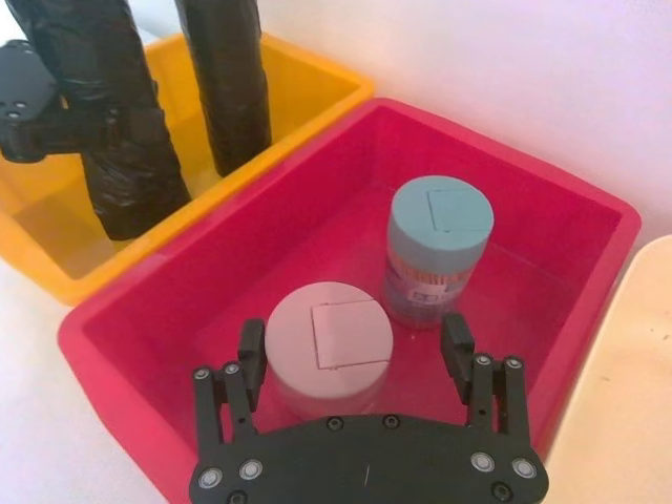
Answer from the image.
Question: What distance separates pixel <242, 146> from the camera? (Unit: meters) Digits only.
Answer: 0.296

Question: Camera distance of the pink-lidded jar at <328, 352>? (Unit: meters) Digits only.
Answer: 0.152

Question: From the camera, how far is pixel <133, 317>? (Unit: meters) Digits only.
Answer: 0.196

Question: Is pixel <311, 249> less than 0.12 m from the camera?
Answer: no

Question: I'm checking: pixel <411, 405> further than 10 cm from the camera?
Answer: yes

